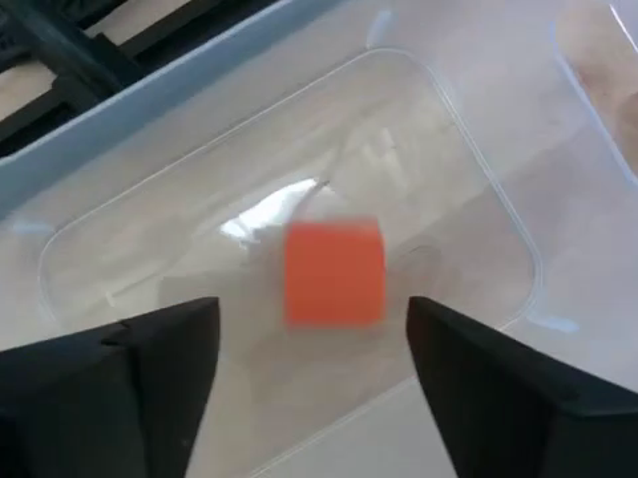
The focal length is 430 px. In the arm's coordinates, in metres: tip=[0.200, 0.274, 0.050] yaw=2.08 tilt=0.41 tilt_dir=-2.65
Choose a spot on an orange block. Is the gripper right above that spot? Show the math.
Orange block: pixel (334, 271)
Where the gripper would land: (304, 304)
Offset right in the picture ≈ 0.010 m
Offset up in the picture ≈ 0.013 m
Picture right, in the arm's axes = (cos(yaw), sin(yaw)) = (cos(2.08), sin(2.08)) = (-0.487, 0.873)
Picture up, in the arm's axes = (-sin(yaw), cos(yaw)) = (-0.873, -0.487)
Move = offset right · picture right + offset up · picture up = 0.010 · (-0.487, 0.873) + 0.013 · (-0.873, -0.487) = (-0.016, 0.002) m
New position = tip + move = (0.200, 0.274) + (-0.016, 0.002) = (0.184, 0.276) m
Distance to move = √((-0.016)² + 0.002²) = 0.016 m
Lined up (within 0.02 m)? 0.016 < 0.02, so yes
